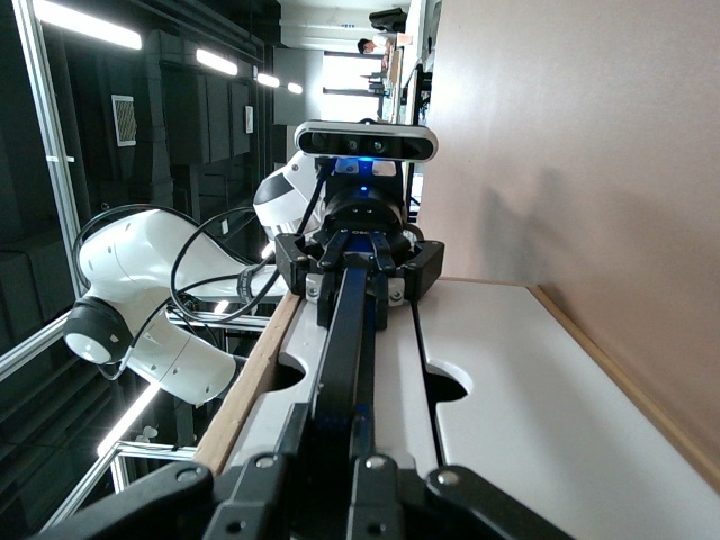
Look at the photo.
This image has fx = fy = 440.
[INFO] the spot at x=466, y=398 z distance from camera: 20.6 cm
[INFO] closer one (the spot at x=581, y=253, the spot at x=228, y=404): the spot at x=228, y=404
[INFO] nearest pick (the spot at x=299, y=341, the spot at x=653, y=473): the spot at x=653, y=473
